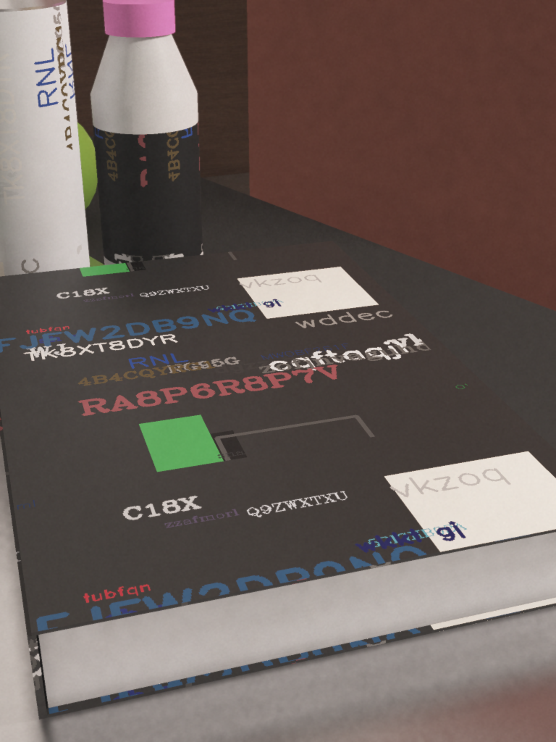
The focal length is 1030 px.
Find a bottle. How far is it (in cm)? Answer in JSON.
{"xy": [145, 138], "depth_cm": 43.9}
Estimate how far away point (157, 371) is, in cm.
34.8
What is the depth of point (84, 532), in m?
0.27
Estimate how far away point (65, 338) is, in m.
0.37
